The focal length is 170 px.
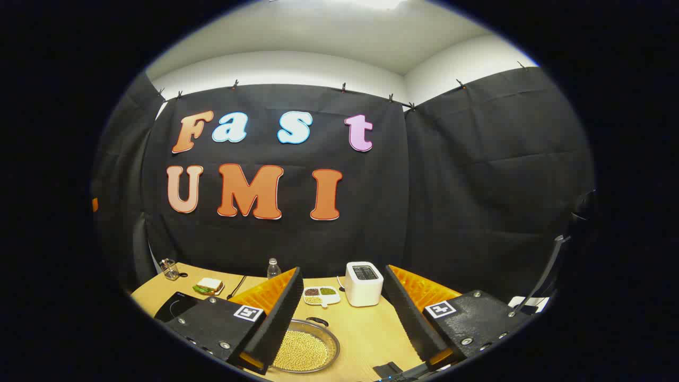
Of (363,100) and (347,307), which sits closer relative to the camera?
(347,307)

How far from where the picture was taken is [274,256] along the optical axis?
2.550 ft

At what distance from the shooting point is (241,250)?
0.73 metres

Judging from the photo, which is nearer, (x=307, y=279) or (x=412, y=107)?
(x=307, y=279)

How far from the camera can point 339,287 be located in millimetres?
662

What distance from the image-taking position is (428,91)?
1.24m

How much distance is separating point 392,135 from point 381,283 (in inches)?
38.51

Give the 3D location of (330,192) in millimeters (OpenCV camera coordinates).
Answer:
(-52, -13, 878)

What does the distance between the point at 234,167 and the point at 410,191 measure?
1026 mm

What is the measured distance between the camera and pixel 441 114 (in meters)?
0.82

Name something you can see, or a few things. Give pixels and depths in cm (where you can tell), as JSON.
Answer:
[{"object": "pot", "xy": [303, 348]}, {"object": "plastic bottle", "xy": [272, 269], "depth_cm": 54.7}, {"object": "small dark handle", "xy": [318, 320], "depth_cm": 41.1}, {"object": "sandwich", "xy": [208, 286]}, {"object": "white toaster", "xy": [364, 283], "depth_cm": 49.8}]

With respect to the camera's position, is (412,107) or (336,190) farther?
(412,107)

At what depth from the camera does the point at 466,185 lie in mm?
651

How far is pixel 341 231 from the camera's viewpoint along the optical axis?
0.89 m

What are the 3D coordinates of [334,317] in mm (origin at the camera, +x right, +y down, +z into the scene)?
(-22, 477, 444)

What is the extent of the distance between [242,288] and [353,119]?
1184 mm

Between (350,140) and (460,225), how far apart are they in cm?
77.5

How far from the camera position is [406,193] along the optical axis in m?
1.01
